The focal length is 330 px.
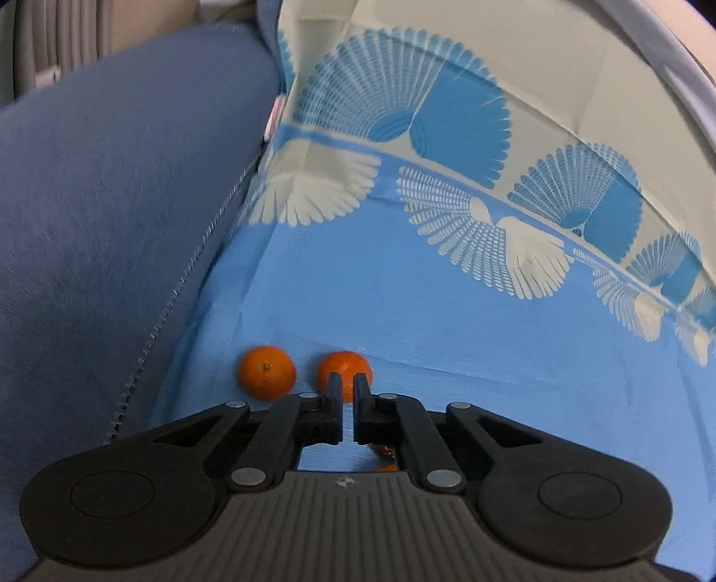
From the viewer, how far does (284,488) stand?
0.059m

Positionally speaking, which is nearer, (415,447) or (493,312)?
(415,447)

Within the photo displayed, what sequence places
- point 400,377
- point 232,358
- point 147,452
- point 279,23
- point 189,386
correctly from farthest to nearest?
point 279,23, point 400,377, point 232,358, point 189,386, point 147,452

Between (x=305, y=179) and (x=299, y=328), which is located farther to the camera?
(x=305, y=179)

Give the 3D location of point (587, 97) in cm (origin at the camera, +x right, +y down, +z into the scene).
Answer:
(31.6, -26.6, 29.2)

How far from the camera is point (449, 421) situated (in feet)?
0.300

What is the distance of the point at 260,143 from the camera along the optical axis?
0.322 metres

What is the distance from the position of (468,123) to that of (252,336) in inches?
13.49

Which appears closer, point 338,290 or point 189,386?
point 189,386

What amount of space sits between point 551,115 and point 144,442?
486 mm

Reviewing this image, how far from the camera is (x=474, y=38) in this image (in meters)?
0.275

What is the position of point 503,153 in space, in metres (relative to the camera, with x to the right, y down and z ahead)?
(0.199, -0.188, 0.367)

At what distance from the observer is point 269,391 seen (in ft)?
0.678

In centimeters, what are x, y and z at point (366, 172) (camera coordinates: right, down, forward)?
(2.1, -15.4, 38.6)

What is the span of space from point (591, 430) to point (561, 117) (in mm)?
380

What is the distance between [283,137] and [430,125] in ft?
0.576

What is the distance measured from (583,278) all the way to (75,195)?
557mm

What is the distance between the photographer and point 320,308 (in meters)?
0.281

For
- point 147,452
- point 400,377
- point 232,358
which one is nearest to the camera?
point 147,452

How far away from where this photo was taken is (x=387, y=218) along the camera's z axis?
0.374m

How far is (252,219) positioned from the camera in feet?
1.060

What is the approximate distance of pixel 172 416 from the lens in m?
0.189

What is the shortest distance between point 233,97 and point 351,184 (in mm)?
187
